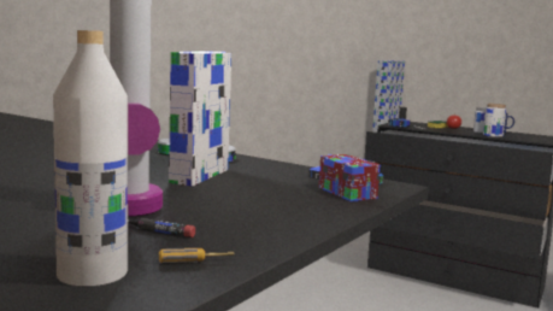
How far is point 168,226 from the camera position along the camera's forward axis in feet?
2.995

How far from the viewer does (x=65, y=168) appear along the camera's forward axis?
0.689 m

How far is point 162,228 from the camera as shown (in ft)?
3.002

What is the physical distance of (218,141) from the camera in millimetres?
1333

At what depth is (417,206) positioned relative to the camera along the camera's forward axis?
8.443ft

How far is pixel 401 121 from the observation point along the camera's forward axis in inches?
111.43

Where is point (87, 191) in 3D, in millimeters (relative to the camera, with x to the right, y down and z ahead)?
(-227, 43, 691)

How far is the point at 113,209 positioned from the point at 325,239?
36.3 cm

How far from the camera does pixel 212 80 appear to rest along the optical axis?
1.268 meters

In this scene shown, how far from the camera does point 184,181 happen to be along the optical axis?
1.230 meters

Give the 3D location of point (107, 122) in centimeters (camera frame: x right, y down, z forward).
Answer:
(-20.2, -4.0, 68.7)

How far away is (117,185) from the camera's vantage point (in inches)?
28.07

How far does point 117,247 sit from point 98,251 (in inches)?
1.03

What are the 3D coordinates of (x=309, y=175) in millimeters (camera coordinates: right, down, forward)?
(77, 47, 1363)
